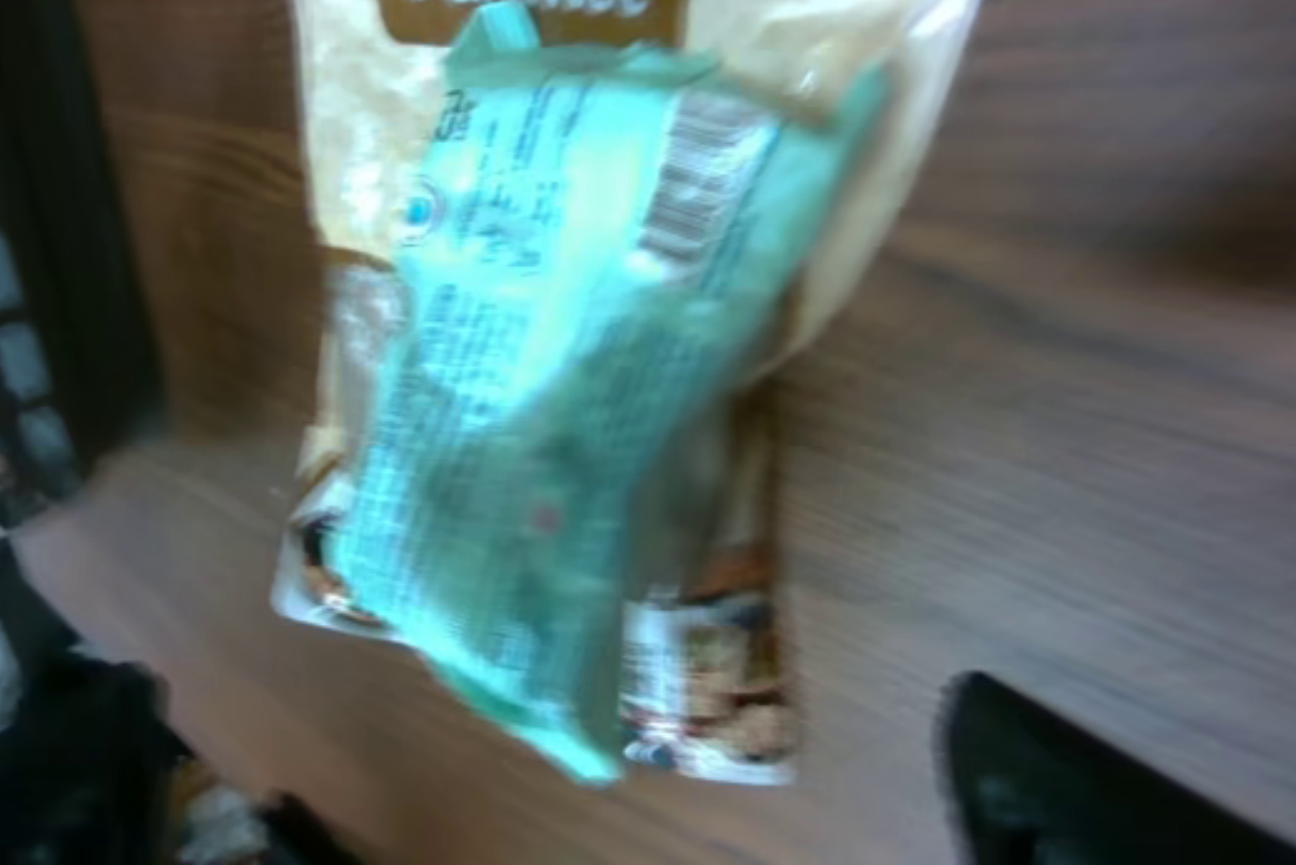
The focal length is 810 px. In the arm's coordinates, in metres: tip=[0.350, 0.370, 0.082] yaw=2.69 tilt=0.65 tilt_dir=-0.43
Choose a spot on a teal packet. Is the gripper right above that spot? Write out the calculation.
Teal packet: at (616, 208)
Going straight down, the gripper lands at: (849, 439)
Offset right in the picture ≈ -0.031 m
Offset up in the picture ≈ 0.046 m
Picture right, in the arm's axes = (cos(yaw), sin(yaw)) = (cos(2.69), sin(2.69)) = (-0.900, 0.436)
Picture up, in the arm's axes = (-sin(yaw), cos(yaw)) = (-0.436, -0.900)
Move = offset right · picture right + offset up · picture up = -0.031 · (-0.900, 0.436) + 0.046 · (-0.436, -0.900) = (0.008, -0.055) m
Goal = tip + move = (0.350, 0.370) + (0.008, -0.055) = (0.358, 0.315) m
Distance to move = √(0.008² + (-0.055)²) = 0.056 m
Lined up (within 0.02 m)? 0.056 ≥ 0.02, so no
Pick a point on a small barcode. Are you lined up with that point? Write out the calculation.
Small barcode: at (721, 130)
Going straight down, the gripper lands at: (849, 439)
Offset right in the picture ≈ -0.017 m
Offset up in the picture ≈ 0.058 m
Picture right, in the arm's axes = (cos(yaw), sin(yaw)) = (cos(2.69), sin(2.69)) = (-0.900, 0.436)
Picture up, in the arm's axes = (-sin(yaw), cos(yaw)) = (-0.436, -0.900)
Move = offset right · picture right + offset up · picture up = -0.017 · (-0.900, 0.436) + 0.058 · (-0.436, -0.900) = (-0.010, -0.060) m
Goal = tip + move = (0.350, 0.370) + (-0.010, -0.060) = (0.340, 0.310) m
Distance to move = √((-0.010)² + (-0.060)²) = 0.061 m
Lined up (within 0.02 m)? 0.061 ≥ 0.02, so no
